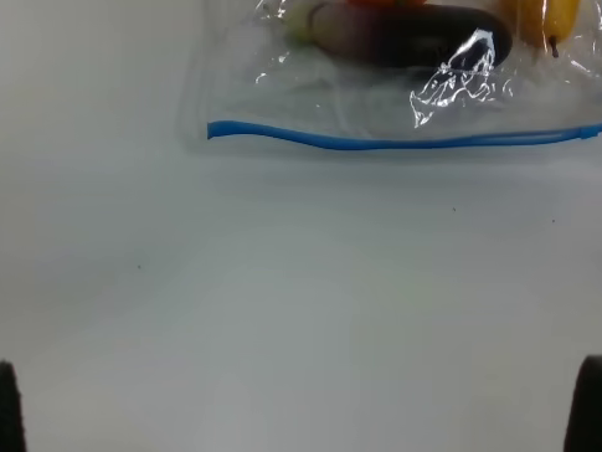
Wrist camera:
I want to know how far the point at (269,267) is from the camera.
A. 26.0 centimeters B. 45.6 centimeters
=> B. 45.6 centimeters
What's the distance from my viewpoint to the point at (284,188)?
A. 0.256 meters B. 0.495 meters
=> B. 0.495 meters
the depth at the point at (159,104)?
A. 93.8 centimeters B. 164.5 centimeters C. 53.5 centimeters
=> C. 53.5 centimeters
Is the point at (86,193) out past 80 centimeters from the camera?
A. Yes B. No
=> B. No
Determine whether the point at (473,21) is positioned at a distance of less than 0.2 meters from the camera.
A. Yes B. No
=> B. No
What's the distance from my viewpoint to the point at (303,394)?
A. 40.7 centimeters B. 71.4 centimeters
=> A. 40.7 centimeters
